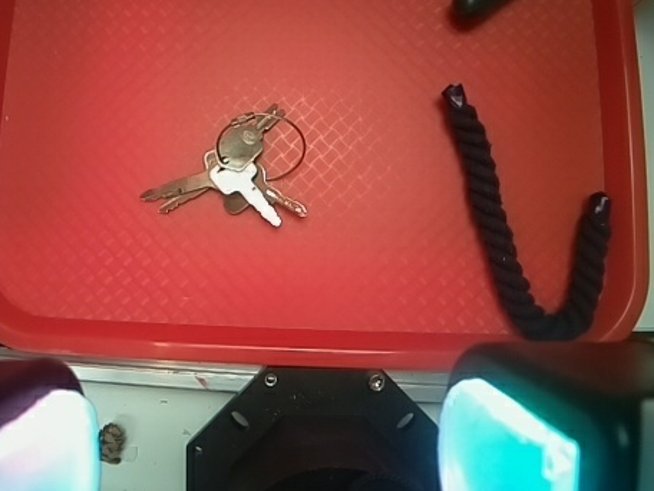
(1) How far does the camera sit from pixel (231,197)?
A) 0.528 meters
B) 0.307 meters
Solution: B
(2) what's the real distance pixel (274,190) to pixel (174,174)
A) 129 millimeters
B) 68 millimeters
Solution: B
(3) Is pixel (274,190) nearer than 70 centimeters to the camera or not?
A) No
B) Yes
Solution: B
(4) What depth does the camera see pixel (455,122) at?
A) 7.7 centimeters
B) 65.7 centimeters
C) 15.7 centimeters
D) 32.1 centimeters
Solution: D
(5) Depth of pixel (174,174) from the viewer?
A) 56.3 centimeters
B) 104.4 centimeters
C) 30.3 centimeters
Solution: C
